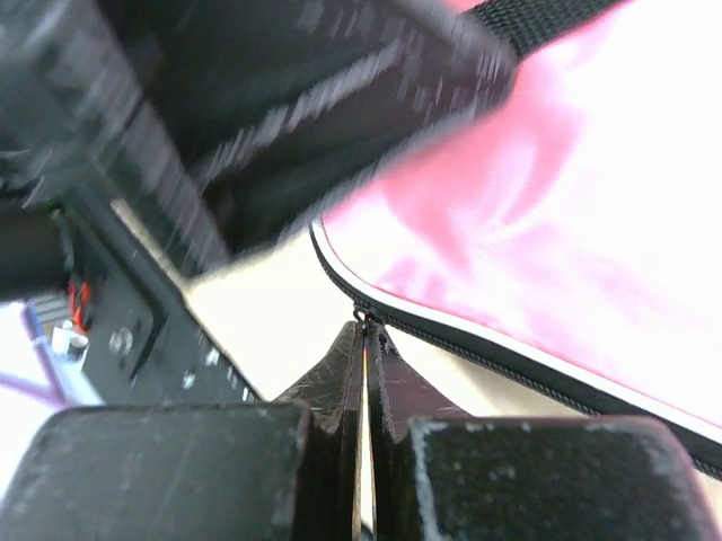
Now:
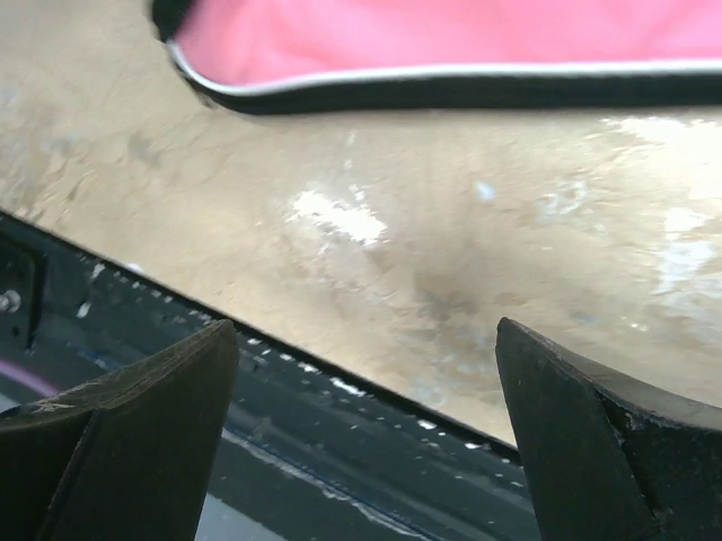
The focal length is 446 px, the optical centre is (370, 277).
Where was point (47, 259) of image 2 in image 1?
[167, 317]
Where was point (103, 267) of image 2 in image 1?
[217, 356]
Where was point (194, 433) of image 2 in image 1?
on the gripper
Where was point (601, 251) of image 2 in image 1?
out of view
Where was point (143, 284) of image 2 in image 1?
[253, 395]
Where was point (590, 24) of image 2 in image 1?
out of view
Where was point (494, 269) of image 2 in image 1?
out of view
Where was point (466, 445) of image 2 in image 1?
out of view
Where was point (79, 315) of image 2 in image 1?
[184, 382]
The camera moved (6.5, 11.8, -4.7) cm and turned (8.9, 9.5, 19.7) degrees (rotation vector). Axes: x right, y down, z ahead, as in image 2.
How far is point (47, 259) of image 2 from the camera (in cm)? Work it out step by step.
Same point in image 1: (167, 317)
Lens distortion: small
Corrected for the turn = (167, 317) rotated by (-8.9, -9.5, -19.7) degrees = (103, 485)
Parallax in y = 485 - 259 = 226 px
Pixels from centre = 485 - 277 = 208 px
Depth = (focal length × move down - pixels from centre × move ahead) / parallax = (446 × 11.8 - 208 × (-4.7)) / 226 = (5262.8 - (-977.6)) / 226 = 6240.4 / 226 = 27.6 cm
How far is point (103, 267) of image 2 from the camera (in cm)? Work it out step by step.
Same point in image 1: (217, 356)
Lens distortion: small
Corrected for the turn = (217, 356) rotated by (-8.9, -9.5, -19.7) degrees = (173, 505)
Parallax in y = 505 - 267 = 238 px
Pixels from centre = 505 - 277 = 228 px
Depth = (focal length × move down - pixels from centre × move ahead) / parallax = (446 × 11.8 - 228 × (-4.7)) / 238 = (5262.8 - (-1071.6)) / 238 = 6334.4 / 238 = 26.6 cm
